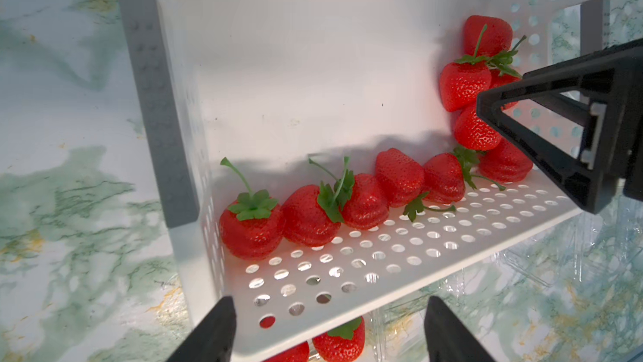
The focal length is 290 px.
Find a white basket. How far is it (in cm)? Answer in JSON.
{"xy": [312, 23], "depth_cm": 20.8}
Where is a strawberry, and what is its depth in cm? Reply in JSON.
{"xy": [252, 220], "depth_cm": 17.5}
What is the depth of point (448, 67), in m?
0.246
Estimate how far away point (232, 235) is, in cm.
17.4
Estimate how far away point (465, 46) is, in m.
0.262
